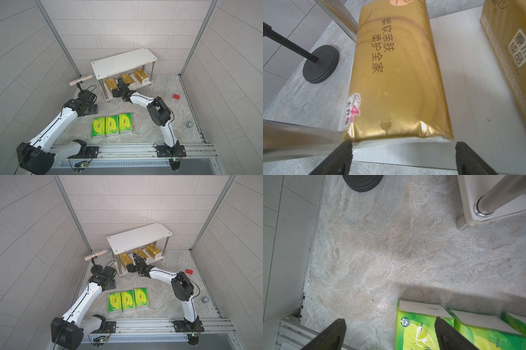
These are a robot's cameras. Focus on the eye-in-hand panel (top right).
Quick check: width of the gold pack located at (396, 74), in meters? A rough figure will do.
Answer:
0.08 meters.
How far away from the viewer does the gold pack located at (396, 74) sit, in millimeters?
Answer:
99 millimeters.
